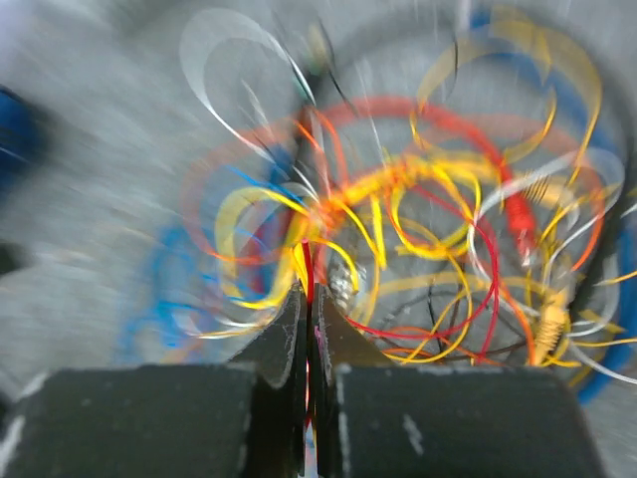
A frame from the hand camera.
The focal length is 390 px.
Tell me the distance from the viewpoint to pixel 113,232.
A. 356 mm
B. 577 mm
A
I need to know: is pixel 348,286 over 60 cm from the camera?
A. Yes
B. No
B
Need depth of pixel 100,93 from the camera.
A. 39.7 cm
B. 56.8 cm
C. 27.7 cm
A
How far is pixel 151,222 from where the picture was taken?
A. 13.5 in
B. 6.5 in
A
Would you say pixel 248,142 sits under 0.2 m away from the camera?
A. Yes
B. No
B
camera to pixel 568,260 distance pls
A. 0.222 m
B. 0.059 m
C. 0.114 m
A
